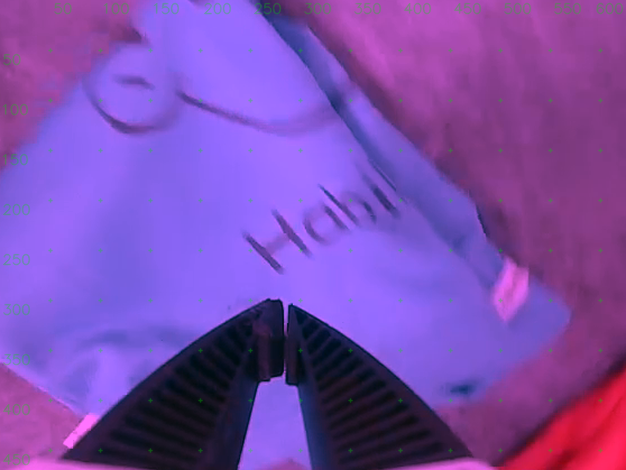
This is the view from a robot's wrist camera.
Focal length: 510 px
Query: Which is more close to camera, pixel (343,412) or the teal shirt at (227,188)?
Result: pixel (343,412)
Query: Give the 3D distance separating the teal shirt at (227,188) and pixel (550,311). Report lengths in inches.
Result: 5.3 inches
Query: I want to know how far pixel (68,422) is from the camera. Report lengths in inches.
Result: 9.3 inches
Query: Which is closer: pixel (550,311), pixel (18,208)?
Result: pixel (18,208)
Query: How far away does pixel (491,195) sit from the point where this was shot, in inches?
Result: 7.6 inches
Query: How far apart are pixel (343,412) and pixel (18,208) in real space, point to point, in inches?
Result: 5.3 inches
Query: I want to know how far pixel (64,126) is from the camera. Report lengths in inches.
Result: 6.6 inches
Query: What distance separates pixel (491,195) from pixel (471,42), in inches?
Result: 2.2 inches
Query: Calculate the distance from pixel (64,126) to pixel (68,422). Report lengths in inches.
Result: 5.6 inches
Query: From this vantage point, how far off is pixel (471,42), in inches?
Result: 6.8 inches
